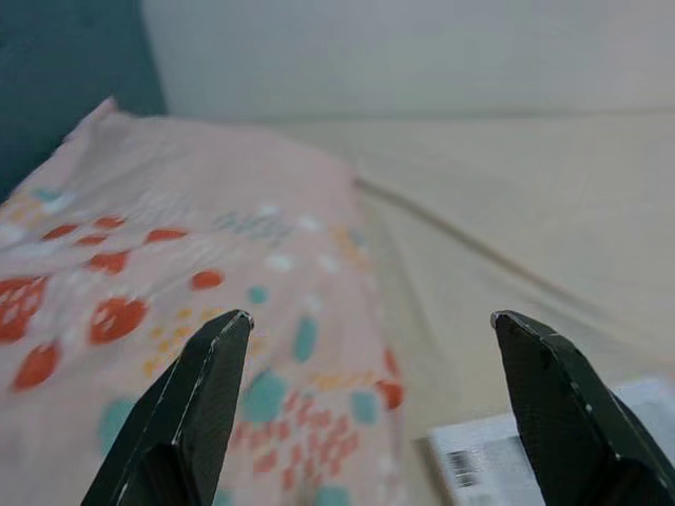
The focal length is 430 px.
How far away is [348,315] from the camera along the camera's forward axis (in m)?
0.30

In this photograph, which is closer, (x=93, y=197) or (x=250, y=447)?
(x=250, y=447)

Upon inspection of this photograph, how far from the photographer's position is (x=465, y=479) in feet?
1.00

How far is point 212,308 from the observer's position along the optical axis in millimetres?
253

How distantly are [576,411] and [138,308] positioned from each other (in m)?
0.23

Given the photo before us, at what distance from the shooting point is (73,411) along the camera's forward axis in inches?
7.86

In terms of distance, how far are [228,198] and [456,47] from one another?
692mm

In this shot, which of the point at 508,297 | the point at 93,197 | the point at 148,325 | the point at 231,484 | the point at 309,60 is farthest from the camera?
the point at 309,60

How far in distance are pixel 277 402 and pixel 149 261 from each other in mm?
128

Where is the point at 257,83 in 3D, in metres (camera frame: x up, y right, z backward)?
(0.341, -0.168, -0.868)

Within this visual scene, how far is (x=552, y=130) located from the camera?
88.2 cm

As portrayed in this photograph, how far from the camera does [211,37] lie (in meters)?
0.82

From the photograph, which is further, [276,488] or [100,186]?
[100,186]

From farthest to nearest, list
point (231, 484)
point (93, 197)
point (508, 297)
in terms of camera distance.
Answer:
point (508, 297) → point (93, 197) → point (231, 484)

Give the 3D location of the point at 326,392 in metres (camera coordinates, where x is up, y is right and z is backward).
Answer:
(-0.078, -0.008, -0.240)

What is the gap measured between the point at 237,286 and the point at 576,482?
0.23 m

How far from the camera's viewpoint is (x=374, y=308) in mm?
339

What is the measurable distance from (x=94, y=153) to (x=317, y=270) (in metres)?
0.32

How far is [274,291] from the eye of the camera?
28.0 centimetres

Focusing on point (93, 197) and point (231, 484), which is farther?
point (93, 197)

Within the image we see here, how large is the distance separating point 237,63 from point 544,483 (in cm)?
90.3

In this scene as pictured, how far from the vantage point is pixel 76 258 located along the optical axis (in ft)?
0.89

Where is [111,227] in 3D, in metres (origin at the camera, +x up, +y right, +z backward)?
(0.019, -0.172, -0.321)
